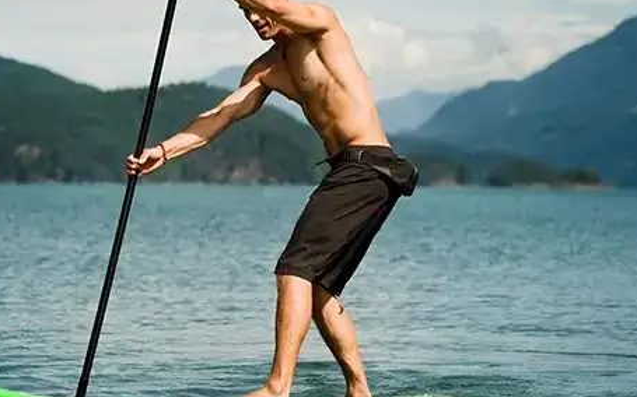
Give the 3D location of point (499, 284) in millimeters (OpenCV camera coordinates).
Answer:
(3737, 1784, 34811)

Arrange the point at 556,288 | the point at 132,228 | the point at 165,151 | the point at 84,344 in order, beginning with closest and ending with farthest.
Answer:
the point at 165,151
the point at 84,344
the point at 556,288
the point at 132,228

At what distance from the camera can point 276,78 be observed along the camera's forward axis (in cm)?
1168

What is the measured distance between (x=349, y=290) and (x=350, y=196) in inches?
783

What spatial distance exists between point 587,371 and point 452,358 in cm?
182

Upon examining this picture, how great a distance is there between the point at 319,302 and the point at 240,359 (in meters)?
6.28

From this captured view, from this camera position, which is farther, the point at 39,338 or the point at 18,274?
the point at 18,274

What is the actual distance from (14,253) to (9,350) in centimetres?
2926

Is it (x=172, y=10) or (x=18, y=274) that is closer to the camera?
(x=172, y=10)

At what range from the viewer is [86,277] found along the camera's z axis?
1402 inches

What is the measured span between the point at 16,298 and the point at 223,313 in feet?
16.6

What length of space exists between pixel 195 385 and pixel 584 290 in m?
18.8

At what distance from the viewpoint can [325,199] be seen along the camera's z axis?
1150 centimetres

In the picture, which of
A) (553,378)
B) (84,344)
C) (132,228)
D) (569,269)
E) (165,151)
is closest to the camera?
(165,151)

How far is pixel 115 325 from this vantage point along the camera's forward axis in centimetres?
2223

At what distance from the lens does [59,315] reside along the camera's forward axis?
24.6 meters

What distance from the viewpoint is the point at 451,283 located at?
34743 mm

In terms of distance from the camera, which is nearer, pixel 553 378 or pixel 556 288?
pixel 553 378

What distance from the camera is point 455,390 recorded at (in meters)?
15.0

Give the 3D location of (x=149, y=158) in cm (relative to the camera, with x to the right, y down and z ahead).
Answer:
(-116, -27, 1147)

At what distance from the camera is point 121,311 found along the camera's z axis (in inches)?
984

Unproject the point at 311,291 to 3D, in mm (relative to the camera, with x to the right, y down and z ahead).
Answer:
(-48, 640, 11510)

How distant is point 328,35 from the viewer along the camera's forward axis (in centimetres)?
1132
